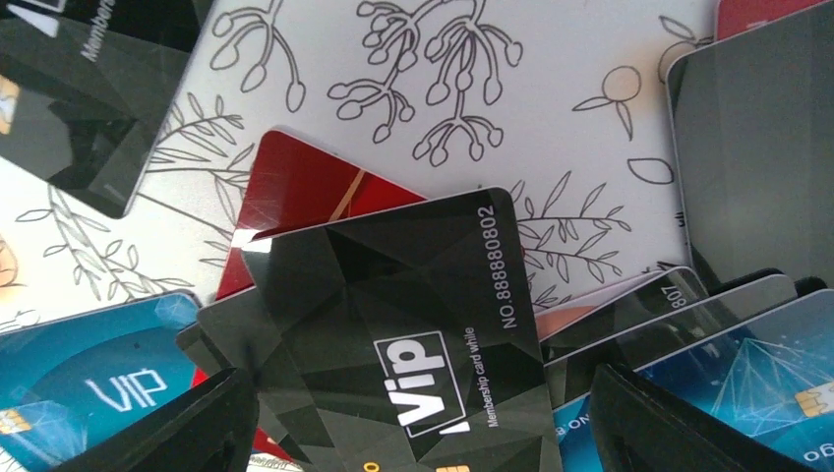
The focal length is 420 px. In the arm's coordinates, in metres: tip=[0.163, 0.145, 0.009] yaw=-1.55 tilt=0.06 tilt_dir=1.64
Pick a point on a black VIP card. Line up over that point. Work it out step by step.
Black VIP card: pixel (391, 287)
Where the gripper would land: (427, 389)
Error right in the picture ≈ -0.007 m
Error up in the picture ≈ 0.026 m
Picture right, in the arm's axes = (cos(yaw), sin(yaw)) = (cos(-1.55), sin(-1.55)) = (0.021, -1.000)
Picture up, in the arm's axes = (-sin(yaw), cos(yaw)) = (1.000, 0.021)
Move = error right * picture right + error up * picture up = -0.007 * (0.021, -1.000) + 0.026 * (1.000, 0.021) = (0.026, 0.008) m
Target = tip + move = (0.163, 0.145) + (0.026, 0.008) = (0.189, 0.153) m
Length of the move = sqrt(0.026^2 + 0.008^2) = 0.027 m
Lined up before moving (within 0.02 m)? 0.027 >= 0.02, so no
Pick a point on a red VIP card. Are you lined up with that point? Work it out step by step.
Red VIP card: pixel (308, 191)
Where the gripper would land: (427, 389)
Error right in the picture ≈ -0.022 m
Error up in the picture ≈ 0.045 m
Picture right, in the arm's axes = (cos(yaw), sin(yaw)) = (cos(-1.55), sin(-1.55)) = (0.021, -1.000)
Picture up, in the arm's axes = (-sin(yaw), cos(yaw)) = (1.000, 0.021)
Move = error right * picture right + error up * picture up = -0.022 * (0.021, -1.000) + 0.045 * (1.000, 0.021) = (0.045, 0.023) m
Target = tip + move = (0.163, 0.145) + (0.045, 0.023) = (0.208, 0.168) m
Length of the move = sqrt(0.045^2 + 0.023^2) = 0.051 m
Lined up (within 0.02 m)? 0.051 >= 0.02, so no
